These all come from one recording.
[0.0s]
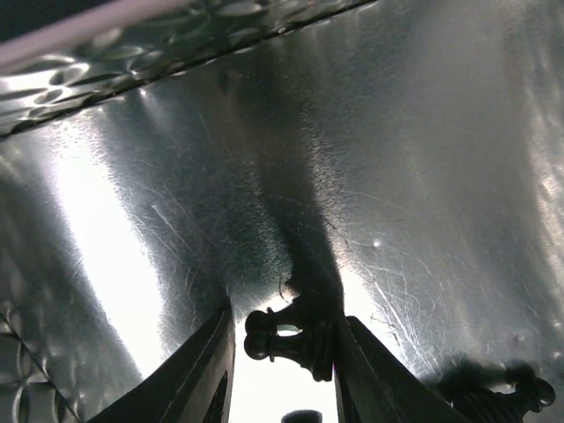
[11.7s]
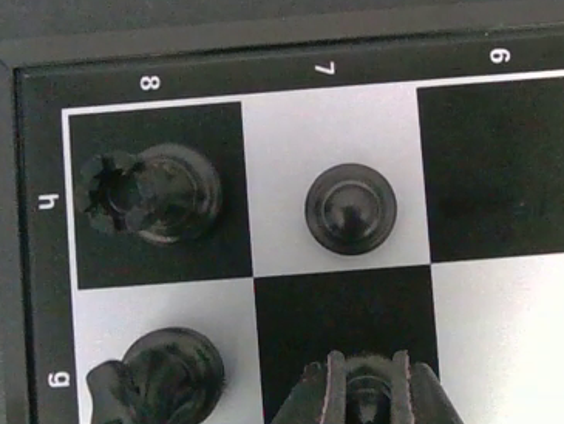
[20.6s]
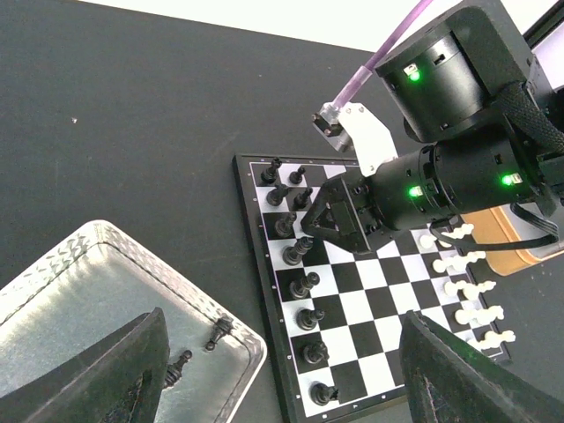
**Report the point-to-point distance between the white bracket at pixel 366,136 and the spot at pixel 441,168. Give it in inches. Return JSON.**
{"value_in": 2.9}

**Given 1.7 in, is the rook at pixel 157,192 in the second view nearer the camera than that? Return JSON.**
{"value": false}

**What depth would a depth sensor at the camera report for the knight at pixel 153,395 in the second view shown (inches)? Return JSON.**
{"value_in": 3.7}

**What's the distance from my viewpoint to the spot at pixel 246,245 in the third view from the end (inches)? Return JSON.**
{"value_in": 3.5}

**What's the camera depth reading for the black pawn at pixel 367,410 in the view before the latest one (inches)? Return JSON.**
{"value_in": 3.7}

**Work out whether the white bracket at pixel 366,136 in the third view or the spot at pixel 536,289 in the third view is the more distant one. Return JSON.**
{"value": "spot at pixel 536,289 in the third view"}

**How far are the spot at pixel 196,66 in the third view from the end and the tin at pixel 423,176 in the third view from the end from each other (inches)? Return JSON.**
{"value_in": 2.4}

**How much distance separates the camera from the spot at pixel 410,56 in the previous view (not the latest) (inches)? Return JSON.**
{"value_in": 4.2}

